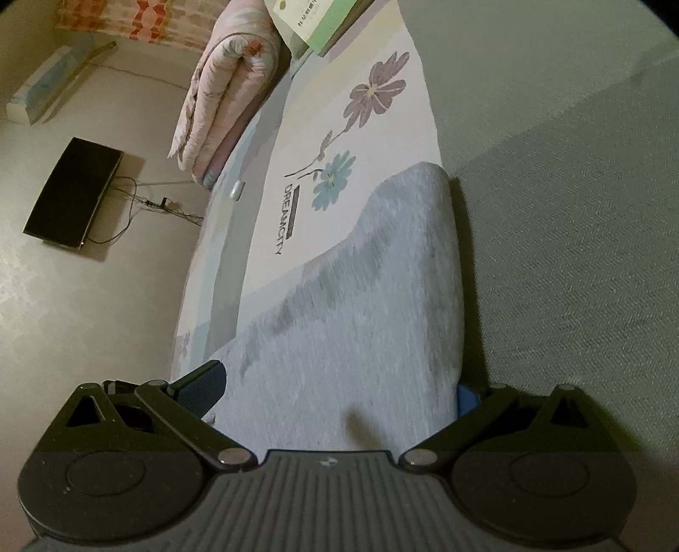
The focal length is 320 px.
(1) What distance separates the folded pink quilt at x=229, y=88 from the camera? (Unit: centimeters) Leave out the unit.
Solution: 82.1
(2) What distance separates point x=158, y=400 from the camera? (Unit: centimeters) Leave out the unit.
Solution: 7.5
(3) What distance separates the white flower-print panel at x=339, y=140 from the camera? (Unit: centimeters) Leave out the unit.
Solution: 30.9
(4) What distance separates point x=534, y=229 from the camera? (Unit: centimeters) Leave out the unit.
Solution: 11.5
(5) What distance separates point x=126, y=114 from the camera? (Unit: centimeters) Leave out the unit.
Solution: 167.8
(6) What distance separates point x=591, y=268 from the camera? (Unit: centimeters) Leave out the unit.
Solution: 8.9
